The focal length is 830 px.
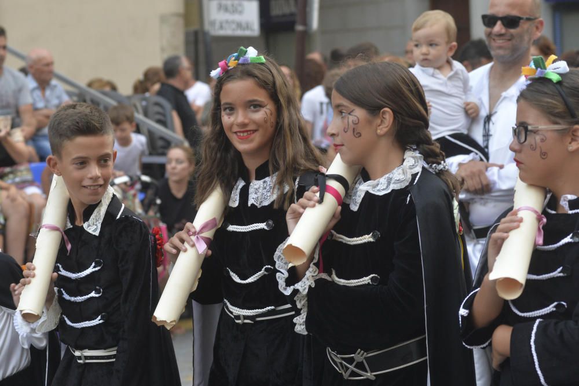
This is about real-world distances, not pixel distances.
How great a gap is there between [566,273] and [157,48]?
1407 centimetres

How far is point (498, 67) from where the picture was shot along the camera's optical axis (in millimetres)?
4621

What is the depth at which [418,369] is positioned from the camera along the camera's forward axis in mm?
2980

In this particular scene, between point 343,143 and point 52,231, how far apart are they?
1336mm

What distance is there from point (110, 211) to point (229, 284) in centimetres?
60

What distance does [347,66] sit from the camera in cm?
450

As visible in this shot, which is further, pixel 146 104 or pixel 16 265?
pixel 146 104

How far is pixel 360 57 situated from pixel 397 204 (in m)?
0.82

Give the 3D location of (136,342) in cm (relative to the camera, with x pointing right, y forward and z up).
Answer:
(-62, 338, -61)

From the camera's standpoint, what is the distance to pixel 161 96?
10.3 m

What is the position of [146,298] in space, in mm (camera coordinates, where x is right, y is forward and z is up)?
(-594, 3434, -438)

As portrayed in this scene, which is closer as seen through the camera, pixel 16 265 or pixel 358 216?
pixel 358 216

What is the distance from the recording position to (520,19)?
4.43m

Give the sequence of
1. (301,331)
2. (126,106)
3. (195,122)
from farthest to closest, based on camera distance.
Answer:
(195,122) → (126,106) → (301,331)

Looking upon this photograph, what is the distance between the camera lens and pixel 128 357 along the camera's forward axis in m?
3.35

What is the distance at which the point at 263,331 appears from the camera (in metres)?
3.40

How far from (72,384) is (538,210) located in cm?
204

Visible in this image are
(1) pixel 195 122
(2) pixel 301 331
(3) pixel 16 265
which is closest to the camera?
(2) pixel 301 331

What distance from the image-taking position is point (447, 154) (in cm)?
458

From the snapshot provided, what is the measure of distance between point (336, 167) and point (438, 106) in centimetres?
176

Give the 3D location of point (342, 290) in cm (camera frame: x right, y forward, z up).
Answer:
(19, 301, -35)

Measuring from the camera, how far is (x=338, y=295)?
3.01m

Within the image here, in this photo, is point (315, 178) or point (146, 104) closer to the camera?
point (315, 178)
